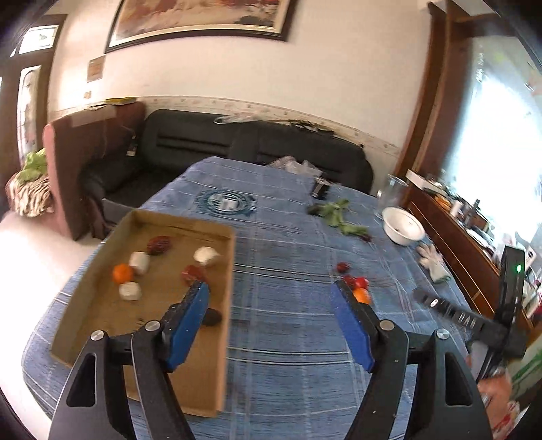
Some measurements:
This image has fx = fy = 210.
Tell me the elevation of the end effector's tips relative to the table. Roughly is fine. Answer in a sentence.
The fingertips are 16 centimeters off the table.
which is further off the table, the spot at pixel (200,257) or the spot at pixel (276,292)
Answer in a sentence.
The one that's higher is the spot at pixel (200,257).
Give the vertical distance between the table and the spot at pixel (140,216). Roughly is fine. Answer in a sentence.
Relative to the table, the height of the spot at pixel (140,216) is 4 centimeters.
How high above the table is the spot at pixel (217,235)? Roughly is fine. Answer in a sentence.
The spot at pixel (217,235) is 2 centimeters above the table.
